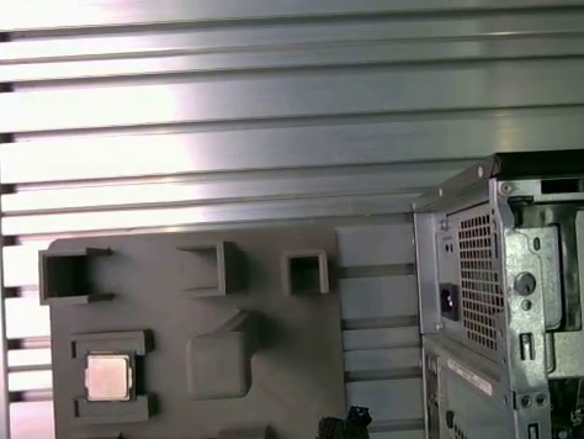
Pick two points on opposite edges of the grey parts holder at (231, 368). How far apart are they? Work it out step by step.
True size ≈ 21.9 cm
Opposite edges: (53, 380), (343, 360)
Apparent size = √((343 − 53)² + (380 − 360)²) = 291 px
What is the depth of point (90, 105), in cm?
38.1
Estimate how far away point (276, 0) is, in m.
0.384
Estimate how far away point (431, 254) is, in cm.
36.8
